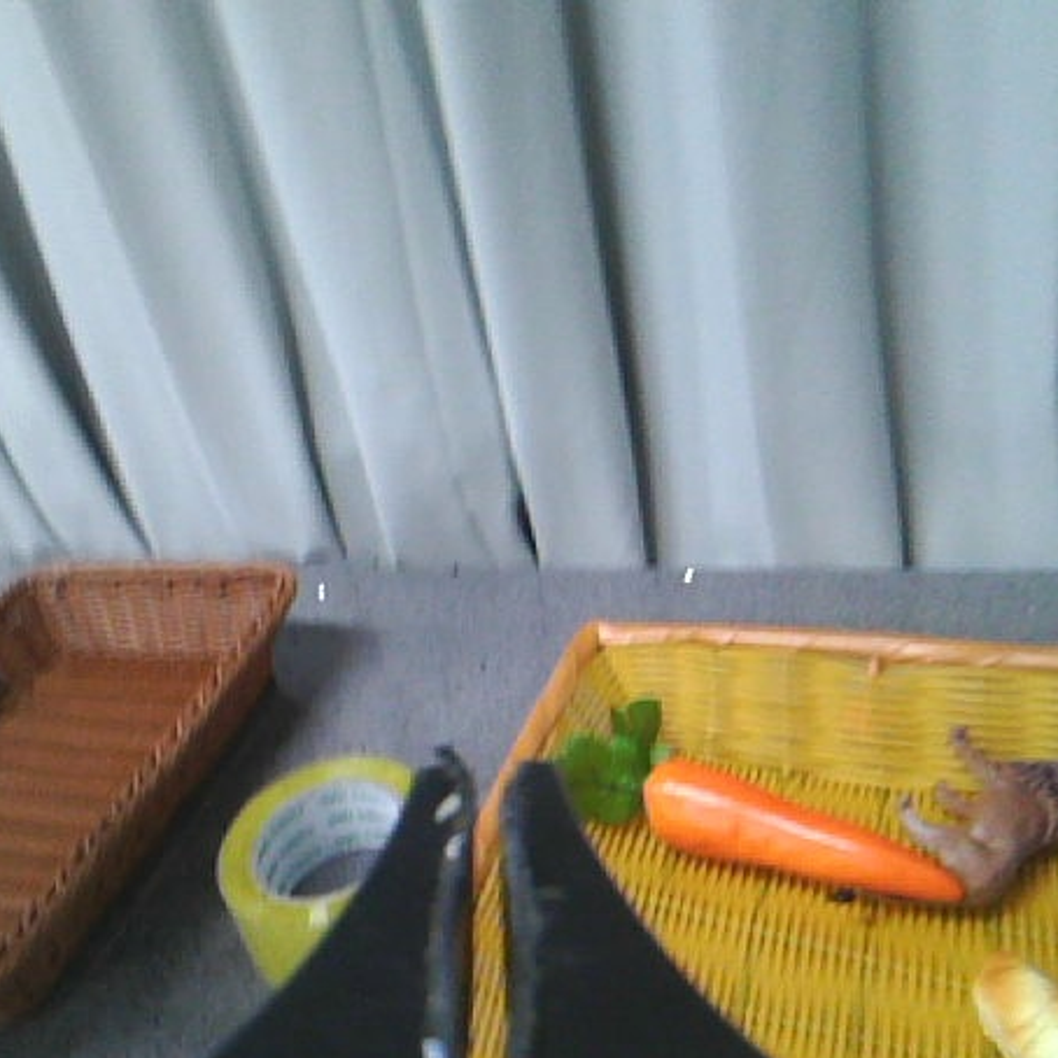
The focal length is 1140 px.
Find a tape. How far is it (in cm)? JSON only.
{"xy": [334, 809], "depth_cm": 60.6}
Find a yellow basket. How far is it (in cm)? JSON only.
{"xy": [851, 991], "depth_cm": 46.3}
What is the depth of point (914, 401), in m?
0.672
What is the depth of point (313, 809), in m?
0.599
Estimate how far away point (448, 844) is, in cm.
9.3
